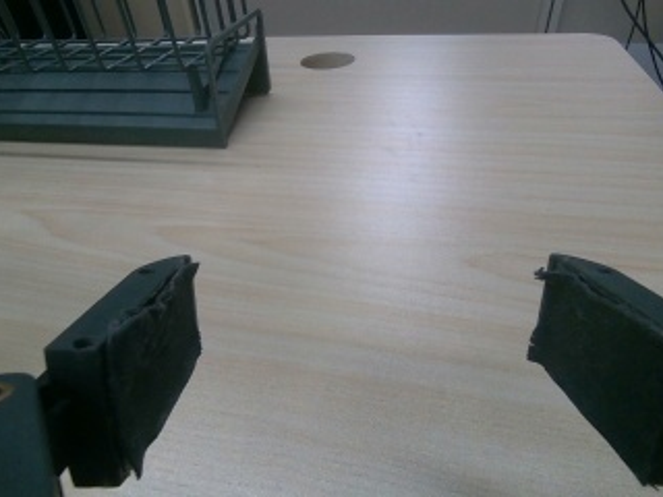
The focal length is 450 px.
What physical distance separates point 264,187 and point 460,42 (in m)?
0.296

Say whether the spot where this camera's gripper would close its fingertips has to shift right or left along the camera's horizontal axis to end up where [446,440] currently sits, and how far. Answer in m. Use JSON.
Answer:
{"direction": "right", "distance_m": 0.026}

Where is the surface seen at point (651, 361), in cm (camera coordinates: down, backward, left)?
(1.7, -6.7, -4.8)

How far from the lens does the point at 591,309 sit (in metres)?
0.079

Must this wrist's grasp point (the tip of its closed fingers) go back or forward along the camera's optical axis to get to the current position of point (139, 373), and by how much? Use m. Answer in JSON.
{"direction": "back", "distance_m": 0.044}

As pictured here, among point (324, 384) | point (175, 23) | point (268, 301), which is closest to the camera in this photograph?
point (324, 384)

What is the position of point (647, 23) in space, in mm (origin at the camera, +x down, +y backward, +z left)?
(-658, -1318, -924)

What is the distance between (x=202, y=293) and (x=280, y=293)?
0.107 ft

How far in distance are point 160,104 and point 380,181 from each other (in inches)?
6.32

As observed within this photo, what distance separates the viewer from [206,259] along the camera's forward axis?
20.0 centimetres

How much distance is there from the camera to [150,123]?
288 mm

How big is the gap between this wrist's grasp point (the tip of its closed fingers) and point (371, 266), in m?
0.078

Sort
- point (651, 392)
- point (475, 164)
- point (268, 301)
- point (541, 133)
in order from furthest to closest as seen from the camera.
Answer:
1. point (541, 133)
2. point (475, 164)
3. point (268, 301)
4. point (651, 392)

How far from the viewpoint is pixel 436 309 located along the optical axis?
17.0 cm

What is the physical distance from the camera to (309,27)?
156.3cm

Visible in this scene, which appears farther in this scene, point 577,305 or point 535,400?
point 535,400

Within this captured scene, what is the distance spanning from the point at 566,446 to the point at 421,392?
4.2 cm

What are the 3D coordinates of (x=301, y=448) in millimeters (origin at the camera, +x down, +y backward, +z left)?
(58, -131, 9)

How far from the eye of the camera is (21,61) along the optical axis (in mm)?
320

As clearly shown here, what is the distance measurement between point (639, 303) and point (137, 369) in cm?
8.0

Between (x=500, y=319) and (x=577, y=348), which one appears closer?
(x=577, y=348)

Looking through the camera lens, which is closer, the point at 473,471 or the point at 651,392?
the point at 651,392

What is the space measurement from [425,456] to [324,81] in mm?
311

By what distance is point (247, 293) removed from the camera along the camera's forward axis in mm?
182

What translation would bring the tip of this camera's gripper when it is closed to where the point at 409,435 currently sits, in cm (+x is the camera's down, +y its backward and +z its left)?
(4.8, -2.0, -1.5)

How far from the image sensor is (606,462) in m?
0.123

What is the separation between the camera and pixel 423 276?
0.184m
